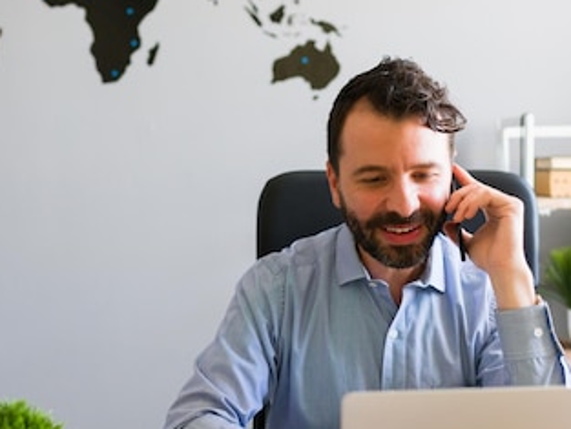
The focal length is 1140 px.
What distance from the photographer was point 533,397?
39.6 inches

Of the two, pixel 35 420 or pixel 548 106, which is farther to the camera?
pixel 548 106

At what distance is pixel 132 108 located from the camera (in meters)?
2.70

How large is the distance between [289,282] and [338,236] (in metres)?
0.10

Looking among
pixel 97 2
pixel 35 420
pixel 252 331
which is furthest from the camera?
pixel 97 2

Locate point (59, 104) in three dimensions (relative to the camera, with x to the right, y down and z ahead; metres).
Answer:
(-0.53, -0.25, 2.69)

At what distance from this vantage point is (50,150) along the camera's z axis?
8.84ft

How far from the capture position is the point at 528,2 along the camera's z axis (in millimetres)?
2733

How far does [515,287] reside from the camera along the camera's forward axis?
157 centimetres

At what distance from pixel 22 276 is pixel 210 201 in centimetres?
48

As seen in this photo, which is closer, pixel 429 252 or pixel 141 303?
pixel 429 252

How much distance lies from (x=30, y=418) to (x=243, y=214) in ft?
5.32

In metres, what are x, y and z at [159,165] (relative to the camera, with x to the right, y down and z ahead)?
(-0.30, -0.12, 2.71)

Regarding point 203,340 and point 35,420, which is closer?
point 35,420

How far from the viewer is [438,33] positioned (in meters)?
2.72

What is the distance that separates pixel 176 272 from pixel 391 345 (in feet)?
3.82

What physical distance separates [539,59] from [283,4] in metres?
0.62

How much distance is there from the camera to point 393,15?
271 centimetres

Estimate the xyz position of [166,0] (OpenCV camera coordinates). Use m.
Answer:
(-0.28, -0.49, 2.68)

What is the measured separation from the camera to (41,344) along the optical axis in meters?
2.73

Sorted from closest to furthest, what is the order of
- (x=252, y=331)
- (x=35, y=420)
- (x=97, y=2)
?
(x=35, y=420) → (x=252, y=331) → (x=97, y=2)

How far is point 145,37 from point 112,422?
0.92m

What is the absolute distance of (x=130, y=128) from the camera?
270 centimetres
